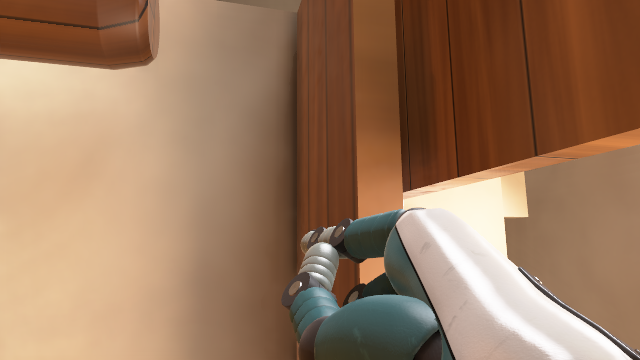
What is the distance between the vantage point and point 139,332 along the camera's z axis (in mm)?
584

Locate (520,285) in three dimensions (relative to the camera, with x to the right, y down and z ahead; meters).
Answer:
(0.048, 0.025, 0.092)

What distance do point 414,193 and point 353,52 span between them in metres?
0.207

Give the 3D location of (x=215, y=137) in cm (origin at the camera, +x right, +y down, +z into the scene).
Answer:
(-17.8, -7.3, 66.0)

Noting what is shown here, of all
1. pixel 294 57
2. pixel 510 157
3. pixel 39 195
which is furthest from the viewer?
pixel 294 57

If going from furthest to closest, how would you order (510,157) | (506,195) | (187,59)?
(506,195)
(187,59)
(510,157)

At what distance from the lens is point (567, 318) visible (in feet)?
0.259

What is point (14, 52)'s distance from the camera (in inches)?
18.00

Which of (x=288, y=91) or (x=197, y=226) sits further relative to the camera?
(x=288, y=91)

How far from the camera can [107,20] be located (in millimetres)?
445

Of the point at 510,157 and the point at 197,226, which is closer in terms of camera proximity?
the point at 510,157

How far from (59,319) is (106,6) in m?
0.438

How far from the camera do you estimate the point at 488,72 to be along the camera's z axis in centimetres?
35.5

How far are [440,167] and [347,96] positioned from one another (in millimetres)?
130

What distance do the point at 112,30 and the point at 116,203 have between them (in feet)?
0.888

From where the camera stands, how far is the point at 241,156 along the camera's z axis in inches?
26.23

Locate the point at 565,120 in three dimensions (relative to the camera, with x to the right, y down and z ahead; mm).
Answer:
(175, -42, 275)

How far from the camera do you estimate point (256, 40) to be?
707 mm

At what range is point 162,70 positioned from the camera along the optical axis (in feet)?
2.147

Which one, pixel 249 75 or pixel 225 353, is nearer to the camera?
pixel 225 353

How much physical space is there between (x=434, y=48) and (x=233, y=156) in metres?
0.371

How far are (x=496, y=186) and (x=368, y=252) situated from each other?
719mm

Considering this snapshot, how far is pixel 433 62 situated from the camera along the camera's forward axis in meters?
0.448
